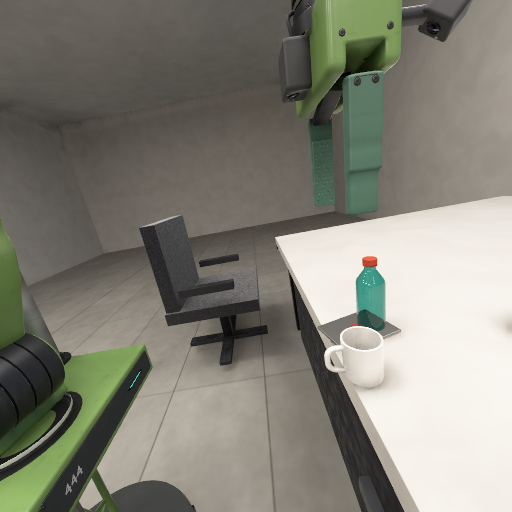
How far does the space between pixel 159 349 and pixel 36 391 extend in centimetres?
176.1

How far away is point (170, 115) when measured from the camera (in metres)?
6.861

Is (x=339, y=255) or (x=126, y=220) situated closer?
(x=339, y=255)

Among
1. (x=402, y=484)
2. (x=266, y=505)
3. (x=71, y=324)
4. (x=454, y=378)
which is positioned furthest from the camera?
(x=71, y=324)

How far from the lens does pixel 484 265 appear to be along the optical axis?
80.7cm

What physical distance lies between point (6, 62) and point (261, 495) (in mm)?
6761

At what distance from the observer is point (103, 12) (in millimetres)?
3360

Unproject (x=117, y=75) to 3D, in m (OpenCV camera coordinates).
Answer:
(-2.935, -3.825, 4.939)

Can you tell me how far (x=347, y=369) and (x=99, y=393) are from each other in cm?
50.8

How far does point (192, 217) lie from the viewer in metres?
7.679

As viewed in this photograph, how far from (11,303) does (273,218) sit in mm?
7554

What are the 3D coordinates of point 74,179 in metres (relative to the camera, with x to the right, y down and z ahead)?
(-5.590, -2.356, 7.178)

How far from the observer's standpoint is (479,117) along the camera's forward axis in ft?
8.434

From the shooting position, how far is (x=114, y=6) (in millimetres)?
3297

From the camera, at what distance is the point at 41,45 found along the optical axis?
12.307ft

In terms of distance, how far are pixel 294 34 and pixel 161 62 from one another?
20.575 ft

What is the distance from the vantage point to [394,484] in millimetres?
333

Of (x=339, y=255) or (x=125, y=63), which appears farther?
(x=125, y=63)

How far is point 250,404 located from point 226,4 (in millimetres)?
5300

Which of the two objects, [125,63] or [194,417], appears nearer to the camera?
[194,417]

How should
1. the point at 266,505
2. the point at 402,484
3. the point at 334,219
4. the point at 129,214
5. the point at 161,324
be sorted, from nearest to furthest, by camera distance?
the point at 402,484 → the point at 266,505 → the point at 161,324 → the point at 334,219 → the point at 129,214

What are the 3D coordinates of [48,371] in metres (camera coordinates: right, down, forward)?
(-0.365, 0.203, 0.410)

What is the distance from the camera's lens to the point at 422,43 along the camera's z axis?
313.7 centimetres
